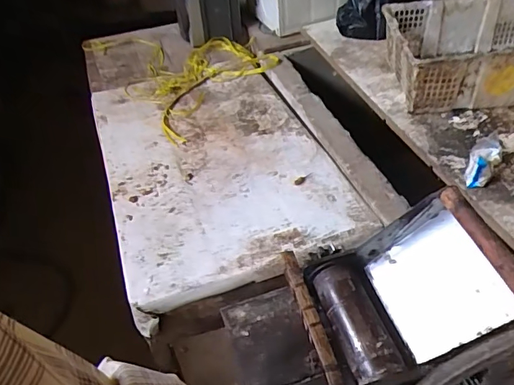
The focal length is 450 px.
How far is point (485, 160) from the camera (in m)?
0.954
